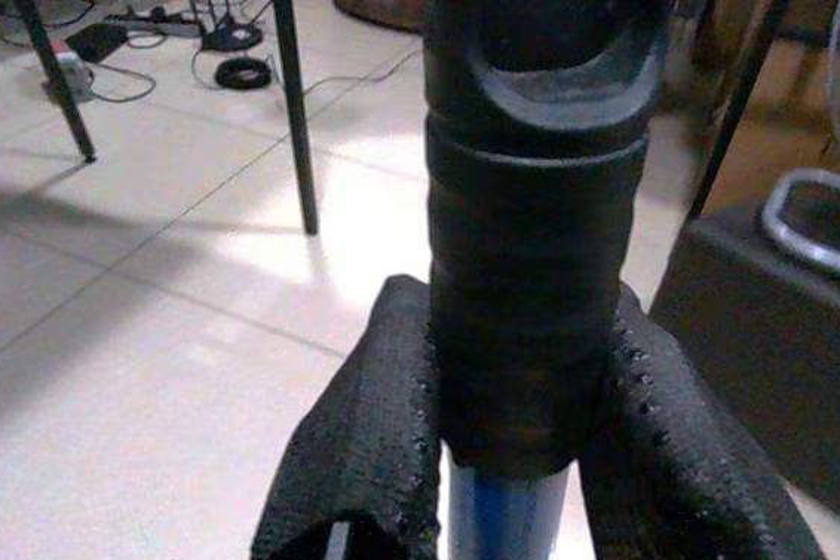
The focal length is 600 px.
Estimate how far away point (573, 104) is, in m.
0.059
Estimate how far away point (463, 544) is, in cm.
10.3
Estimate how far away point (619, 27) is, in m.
0.062
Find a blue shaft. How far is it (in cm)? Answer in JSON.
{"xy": [505, 522], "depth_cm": 9.3}
